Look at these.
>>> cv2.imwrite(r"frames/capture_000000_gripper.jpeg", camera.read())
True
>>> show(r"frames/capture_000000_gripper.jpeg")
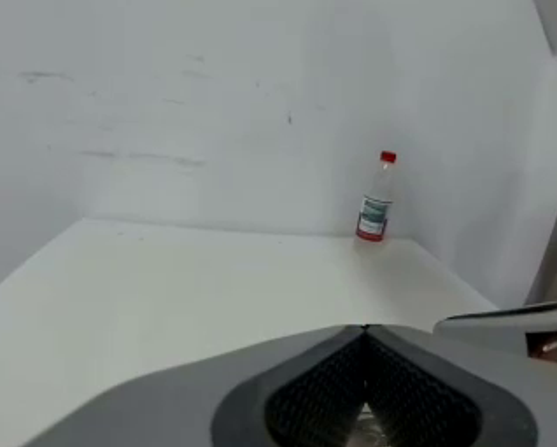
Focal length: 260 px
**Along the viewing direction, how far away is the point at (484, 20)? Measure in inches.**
Along the camera's viewing axis, the point at (484, 20) is 18.0 in out.

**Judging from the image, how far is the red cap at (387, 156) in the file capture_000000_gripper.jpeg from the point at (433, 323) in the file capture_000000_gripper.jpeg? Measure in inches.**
From the red cap at (387, 156) in the file capture_000000_gripper.jpeg to the point at (433, 323) in the file capture_000000_gripper.jpeg it is 13.1 in.

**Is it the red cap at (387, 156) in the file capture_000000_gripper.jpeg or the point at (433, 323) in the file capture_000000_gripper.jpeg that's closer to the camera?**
When the red cap at (387, 156) in the file capture_000000_gripper.jpeg and the point at (433, 323) in the file capture_000000_gripper.jpeg are compared by distance to the camera, the closer is the point at (433, 323) in the file capture_000000_gripper.jpeg.

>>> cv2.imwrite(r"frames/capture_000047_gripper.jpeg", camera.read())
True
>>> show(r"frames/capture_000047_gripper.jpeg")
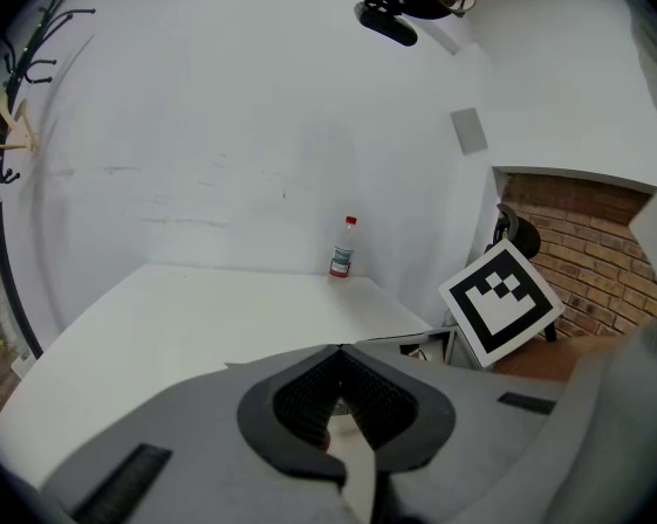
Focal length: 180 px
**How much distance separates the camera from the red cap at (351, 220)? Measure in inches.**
The red cap at (351, 220) sits 21.0 in from the camera.

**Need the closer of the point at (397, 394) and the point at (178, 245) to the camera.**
Between the point at (397, 394) and the point at (178, 245), the one closer to the camera is the point at (397, 394).

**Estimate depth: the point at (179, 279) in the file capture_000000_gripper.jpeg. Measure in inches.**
The point at (179, 279) in the file capture_000000_gripper.jpeg lies at roughly 17.2 in from the camera.

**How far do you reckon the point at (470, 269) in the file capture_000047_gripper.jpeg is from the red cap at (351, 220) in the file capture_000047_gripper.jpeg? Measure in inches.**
The estimated distance from the red cap at (351, 220) in the file capture_000047_gripper.jpeg to the point at (470, 269) in the file capture_000047_gripper.jpeg is 17.8 in.

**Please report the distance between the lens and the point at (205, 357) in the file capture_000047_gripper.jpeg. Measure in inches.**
The z-distance from the camera to the point at (205, 357) in the file capture_000047_gripper.jpeg is 9.3 in.

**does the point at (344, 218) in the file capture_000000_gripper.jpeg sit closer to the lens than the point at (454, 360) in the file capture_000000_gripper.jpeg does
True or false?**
False.

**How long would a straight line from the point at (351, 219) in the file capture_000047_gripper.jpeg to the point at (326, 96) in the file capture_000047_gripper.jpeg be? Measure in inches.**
The estimated distance from the point at (326, 96) in the file capture_000047_gripper.jpeg to the point at (351, 219) in the file capture_000047_gripper.jpeg is 17.6 in.

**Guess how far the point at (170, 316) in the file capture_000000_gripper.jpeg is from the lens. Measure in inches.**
The point at (170, 316) in the file capture_000000_gripper.jpeg is at a depth of 14.2 in.

